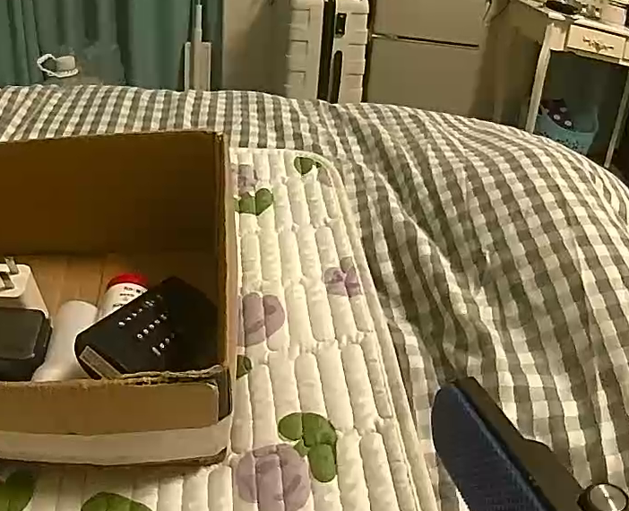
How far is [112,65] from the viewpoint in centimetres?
191.9

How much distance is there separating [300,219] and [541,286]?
20.1cm

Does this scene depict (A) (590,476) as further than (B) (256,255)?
No

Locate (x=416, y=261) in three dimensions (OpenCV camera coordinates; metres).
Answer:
(0.074, 0.005, 0.399)

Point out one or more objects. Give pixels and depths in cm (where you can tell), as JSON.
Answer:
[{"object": "white plug adapter", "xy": [0, 284], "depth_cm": 31.1}, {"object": "grey checked blanket", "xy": [520, 224], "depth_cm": 37.0}, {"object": "open cardboard box", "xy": [63, 412], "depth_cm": 23.1}, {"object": "white red-capped bottle", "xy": [127, 291]}]

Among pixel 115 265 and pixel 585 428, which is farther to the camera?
pixel 115 265

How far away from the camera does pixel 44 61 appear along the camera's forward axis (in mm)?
1481

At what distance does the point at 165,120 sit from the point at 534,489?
0.546 m

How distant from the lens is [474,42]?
178.5 centimetres

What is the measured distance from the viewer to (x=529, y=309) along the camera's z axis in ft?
1.085

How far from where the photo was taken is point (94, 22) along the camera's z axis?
1990mm

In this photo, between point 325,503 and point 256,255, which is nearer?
point 325,503

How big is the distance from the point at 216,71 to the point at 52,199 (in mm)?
1945

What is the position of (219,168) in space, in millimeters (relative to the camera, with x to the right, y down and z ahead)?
(-60, -55, 345)

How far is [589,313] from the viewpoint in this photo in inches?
11.91

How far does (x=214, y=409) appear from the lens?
0.251 meters

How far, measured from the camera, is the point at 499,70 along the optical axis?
200.8 cm

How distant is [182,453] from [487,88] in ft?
6.881
